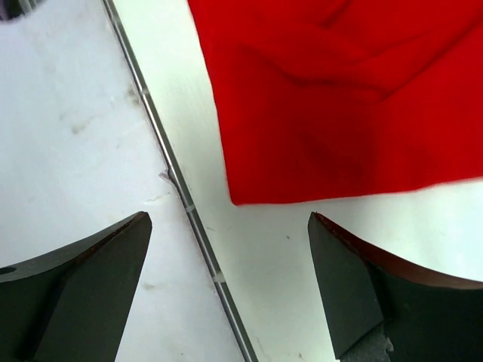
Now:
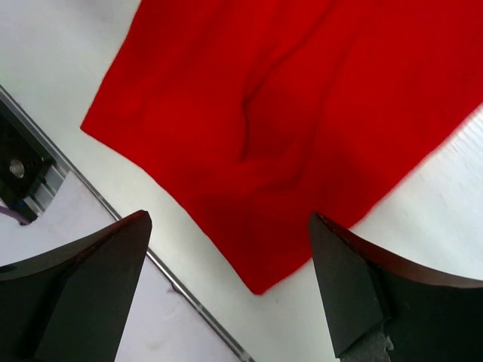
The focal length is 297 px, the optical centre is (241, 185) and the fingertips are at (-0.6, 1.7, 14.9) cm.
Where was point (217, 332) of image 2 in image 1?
[199, 242]
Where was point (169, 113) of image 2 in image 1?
out of view
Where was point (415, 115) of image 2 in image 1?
out of view
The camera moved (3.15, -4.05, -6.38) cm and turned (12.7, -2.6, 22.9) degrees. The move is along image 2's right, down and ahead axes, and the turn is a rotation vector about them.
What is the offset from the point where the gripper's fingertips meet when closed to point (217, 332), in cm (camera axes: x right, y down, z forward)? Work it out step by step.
In image 1: (199, 242)
Lens distortion: small
Corrected for the turn = (199, 242) rotated by (-12.7, 2.6, -22.9) degrees = (251, 323)
Parallax in x = 251 - 217 = 34 px
Pixels from centre = 251 - 241 = 10 px
Depth = (focal length * move right - pixels from centre * move ahead) / parallax = (297 * 3.15 - 10 * (-6.38)) / 34 = (935.55 - (-63.8)) / 34 = 999.35 / 34 = 29.4 cm
Right of the camera ~ -2.4 cm
Down from the camera ~ 14.8 cm
Offset = (right, down, depth) - fingertips = (-2.4, 14.8, 29.4) - (-0.6, 1.7, 14.9) = (-1.8, 13.1, 14.5) cm
Would closing now pinch that exact spot? no
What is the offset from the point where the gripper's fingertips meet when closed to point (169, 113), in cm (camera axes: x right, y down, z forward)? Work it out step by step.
In image 1: out of view, so can't triangulate
Depth by eye ~ 23.8 cm
Right of the camera = (x - centre x) * depth / focal length = (169 - 241) * 23.8 / 297 = -5.8 cm
Down from the camera = (y - centre y) * depth / focal length = (113 - 185) * 23.8 / 297 = -5.8 cm
Offset = (right, down, depth) - fingertips = (-5.8, -5.8, 23.8) - (-0.6, 1.7, 14.9) = (-5.2, -7.5, 8.9) cm
Would closing now pinch that exact spot? no
